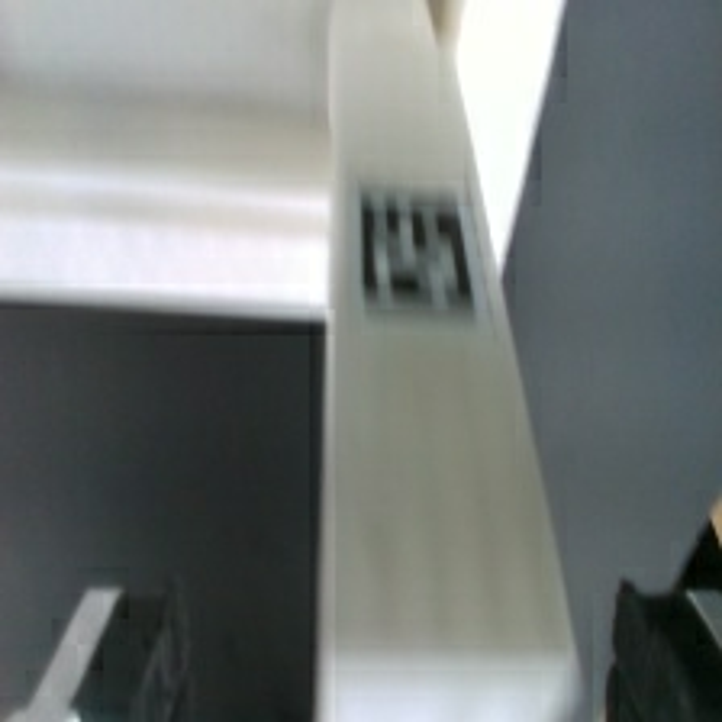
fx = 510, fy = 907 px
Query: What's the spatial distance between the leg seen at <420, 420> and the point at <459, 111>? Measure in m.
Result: 0.059 m.
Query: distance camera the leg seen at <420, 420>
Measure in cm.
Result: 8.2 cm.
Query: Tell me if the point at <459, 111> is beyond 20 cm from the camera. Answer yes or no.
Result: No.
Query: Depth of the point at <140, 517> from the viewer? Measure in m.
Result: 0.264 m.
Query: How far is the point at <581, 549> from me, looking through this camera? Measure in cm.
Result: 30.2 cm.
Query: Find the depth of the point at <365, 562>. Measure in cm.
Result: 7.1 cm.
